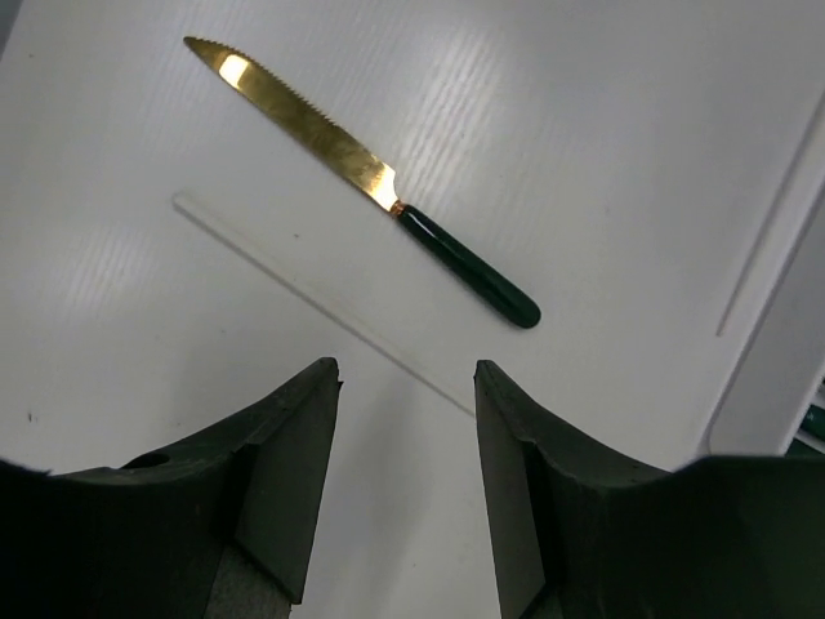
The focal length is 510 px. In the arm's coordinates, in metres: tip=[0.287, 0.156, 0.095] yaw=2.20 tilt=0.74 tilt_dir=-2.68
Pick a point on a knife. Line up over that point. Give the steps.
Knife: at (267, 93)
Going straight down, the gripper lands at: (384, 320)
Gap right in the picture ≈ -0.049 m
Gap up in the picture ≈ 0.100 m
Picture right, in the arm's axes = (cos(yaw), sin(yaw)) = (cos(2.20), sin(2.20)) = (-0.589, 0.808)
Picture up, in the arm's axes = (-sin(yaw), cos(yaw)) = (-0.808, -0.589)
Move = gap right × picture right + gap up × picture up = -0.049 × (-0.589, 0.808) + 0.100 × (-0.808, -0.589) = (-0.052, -0.098) m
New position = tip + move = (0.287, 0.156) + (-0.052, -0.098) = (0.235, 0.058) m
Distance to move = √((-0.052)² + (-0.098)²) = 0.111 m
Lined up before the move (within 0.02 m)? 0.111 ≥ 0.02, so no
